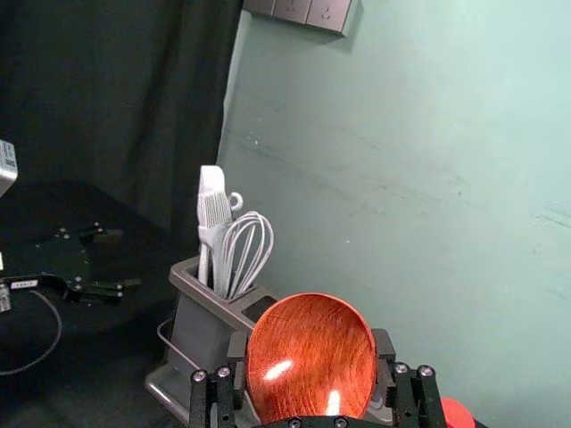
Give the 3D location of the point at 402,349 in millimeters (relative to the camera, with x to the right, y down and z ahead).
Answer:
(286, 328, 846)

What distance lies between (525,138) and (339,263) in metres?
0.468

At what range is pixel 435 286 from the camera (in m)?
0.778

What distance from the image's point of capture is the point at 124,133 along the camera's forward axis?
0.824m

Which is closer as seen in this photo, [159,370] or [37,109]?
[159,370]

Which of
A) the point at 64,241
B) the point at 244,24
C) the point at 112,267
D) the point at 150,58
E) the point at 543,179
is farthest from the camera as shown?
the point at 244,24

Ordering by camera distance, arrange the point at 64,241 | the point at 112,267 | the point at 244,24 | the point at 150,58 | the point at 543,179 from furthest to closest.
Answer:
1. the point at 244,24
2. the point at 150,58
3. the point at 543,179
4. the point at 112,267
5. the point at 64,241

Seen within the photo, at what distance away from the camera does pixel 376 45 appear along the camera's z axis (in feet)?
2.397

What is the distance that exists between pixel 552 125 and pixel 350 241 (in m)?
0.453

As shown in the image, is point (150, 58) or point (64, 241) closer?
point (64, 241)

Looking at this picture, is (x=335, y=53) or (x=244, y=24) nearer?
(x=335, y=53)

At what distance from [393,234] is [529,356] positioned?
36.7 centimetres

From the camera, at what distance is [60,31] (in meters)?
0.658

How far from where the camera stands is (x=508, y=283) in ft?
2.323

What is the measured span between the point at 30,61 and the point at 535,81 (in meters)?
0.926

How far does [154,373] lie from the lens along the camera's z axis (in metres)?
0.398

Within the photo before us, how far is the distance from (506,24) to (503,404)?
776 millimetres

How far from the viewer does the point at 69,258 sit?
0.377 metres

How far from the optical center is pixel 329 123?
0.813 meters

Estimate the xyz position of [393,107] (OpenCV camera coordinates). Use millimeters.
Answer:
(229, -227, 742)

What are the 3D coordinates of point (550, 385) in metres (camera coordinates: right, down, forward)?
(0.542, 0.350, 0.713)

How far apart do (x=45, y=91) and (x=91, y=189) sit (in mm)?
222

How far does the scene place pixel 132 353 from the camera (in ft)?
1.419
